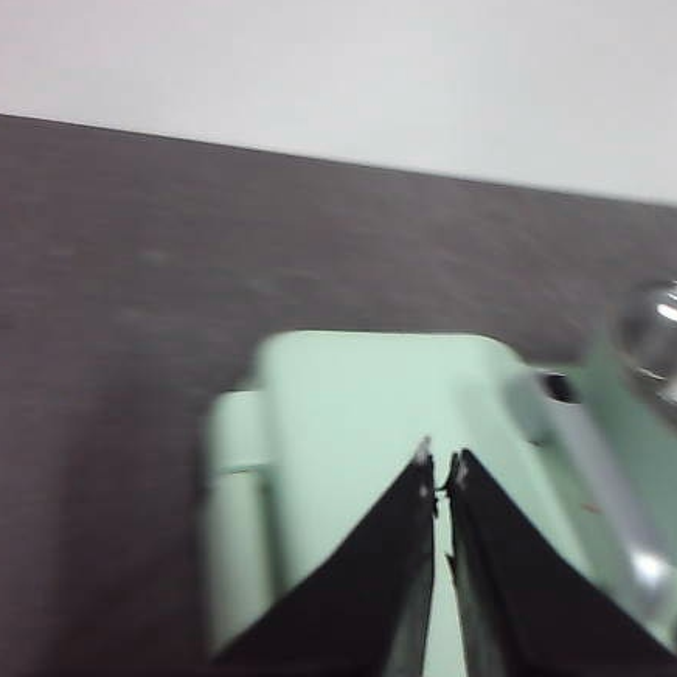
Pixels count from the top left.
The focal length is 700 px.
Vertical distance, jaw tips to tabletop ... 10.3 inches
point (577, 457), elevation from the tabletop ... 4.8 inches
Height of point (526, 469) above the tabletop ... 3.5 inches
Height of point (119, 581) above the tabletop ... 0.0 inches
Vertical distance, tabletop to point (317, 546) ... 3.3 inches
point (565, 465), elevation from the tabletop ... 4.2 inches
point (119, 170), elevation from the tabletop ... 0.0 inches
